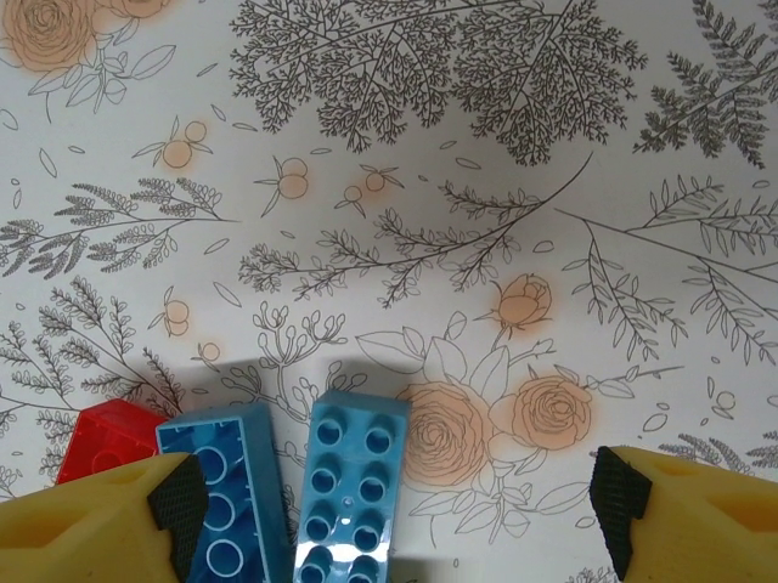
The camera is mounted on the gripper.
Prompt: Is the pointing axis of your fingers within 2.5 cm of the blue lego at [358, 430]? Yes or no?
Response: no

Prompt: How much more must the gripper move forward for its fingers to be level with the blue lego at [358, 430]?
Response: 50 mm

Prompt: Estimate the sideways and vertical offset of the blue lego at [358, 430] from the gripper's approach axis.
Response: left by 12 mm, then down by 34 mm

